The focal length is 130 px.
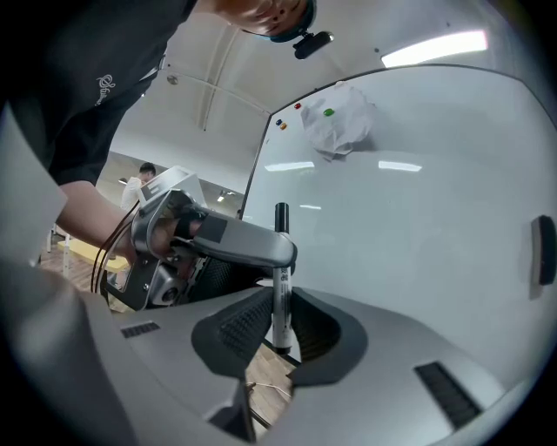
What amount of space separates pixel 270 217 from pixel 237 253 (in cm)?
28.9

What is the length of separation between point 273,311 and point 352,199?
0.767ft

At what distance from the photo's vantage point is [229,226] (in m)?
0.096

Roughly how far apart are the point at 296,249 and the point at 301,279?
0.637 ft

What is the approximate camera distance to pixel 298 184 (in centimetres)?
33.3

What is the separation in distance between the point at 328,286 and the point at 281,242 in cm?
19.0

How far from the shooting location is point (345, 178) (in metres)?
0.252

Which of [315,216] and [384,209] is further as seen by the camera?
[315,216]

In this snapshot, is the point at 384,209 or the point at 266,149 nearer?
the point at 384,209

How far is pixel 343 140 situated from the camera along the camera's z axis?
10.37 inches

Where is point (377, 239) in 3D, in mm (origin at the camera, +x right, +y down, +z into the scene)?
(164, 27, 193)

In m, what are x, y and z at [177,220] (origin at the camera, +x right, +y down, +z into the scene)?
(-0.095, -0.002, 0.101)

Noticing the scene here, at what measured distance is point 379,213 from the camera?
19.9 cm

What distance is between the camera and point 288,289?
0.105 metres

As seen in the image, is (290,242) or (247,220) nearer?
(290,242)

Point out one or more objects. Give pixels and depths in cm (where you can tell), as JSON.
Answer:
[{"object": "dark eraser", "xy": [546, 250]}, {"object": "whiteboard marker", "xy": [280, 280], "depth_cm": 10.9}, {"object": "crumpled white cloth", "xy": [339, 125], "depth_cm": 27.6}]

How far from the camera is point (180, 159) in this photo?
2.005 m

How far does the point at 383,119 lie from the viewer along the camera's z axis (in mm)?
207
